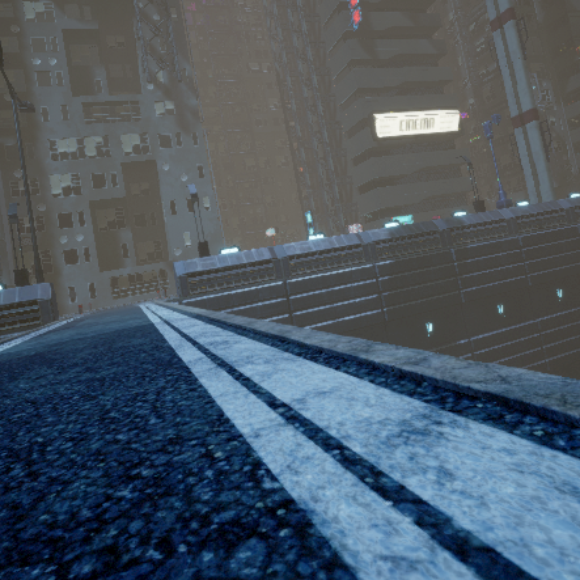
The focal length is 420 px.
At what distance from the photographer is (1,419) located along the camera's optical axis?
8.21ft

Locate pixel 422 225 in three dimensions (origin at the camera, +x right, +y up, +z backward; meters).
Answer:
(8.88, 4.51, -28.69)

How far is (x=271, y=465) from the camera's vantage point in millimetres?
1353

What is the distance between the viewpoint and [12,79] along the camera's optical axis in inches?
1222

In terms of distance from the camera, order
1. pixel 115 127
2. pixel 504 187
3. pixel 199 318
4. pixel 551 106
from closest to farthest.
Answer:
pixel 199 318
pixel 115 127
pixel 551 106
pixel 504 187

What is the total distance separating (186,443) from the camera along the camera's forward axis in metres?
1.65

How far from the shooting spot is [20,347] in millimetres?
7759

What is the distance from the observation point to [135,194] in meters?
38.9

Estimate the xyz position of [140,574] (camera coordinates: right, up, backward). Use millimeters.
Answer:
(-324, -601, -953)

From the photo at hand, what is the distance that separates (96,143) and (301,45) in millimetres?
28445

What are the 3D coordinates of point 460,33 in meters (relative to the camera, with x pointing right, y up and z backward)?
(22.57, 34.35, -53.76)

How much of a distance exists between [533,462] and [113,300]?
3614cm

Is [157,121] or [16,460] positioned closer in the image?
[16,460]

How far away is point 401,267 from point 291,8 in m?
35.7

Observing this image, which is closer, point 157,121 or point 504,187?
point 157,121

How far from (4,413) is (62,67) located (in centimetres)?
3957

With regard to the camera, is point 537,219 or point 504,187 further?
point 504,187

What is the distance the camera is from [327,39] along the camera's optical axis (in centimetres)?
4230

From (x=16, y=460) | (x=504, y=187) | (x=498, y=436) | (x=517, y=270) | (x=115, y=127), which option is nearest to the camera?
(x=498, y=436)

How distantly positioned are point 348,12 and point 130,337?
44.4 meters

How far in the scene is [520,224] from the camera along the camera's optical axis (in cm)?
3162

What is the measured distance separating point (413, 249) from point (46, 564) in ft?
93.9

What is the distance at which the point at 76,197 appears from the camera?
108 ft
